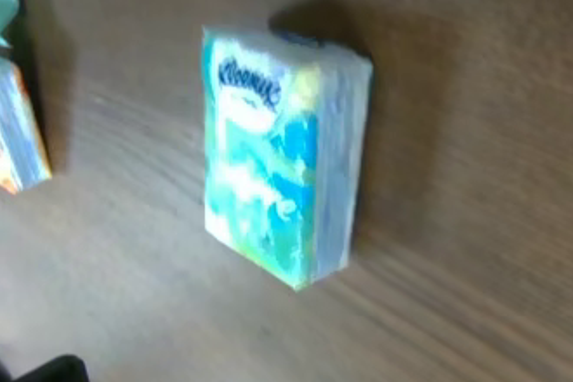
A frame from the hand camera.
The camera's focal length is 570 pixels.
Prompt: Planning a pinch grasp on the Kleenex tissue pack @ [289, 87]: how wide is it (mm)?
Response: Roughly 50 millimetres.

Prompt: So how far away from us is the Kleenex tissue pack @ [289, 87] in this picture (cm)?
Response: Roughly 15.8 centimetres.

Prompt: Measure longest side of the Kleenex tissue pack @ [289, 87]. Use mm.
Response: Roughly 73 millimetres.

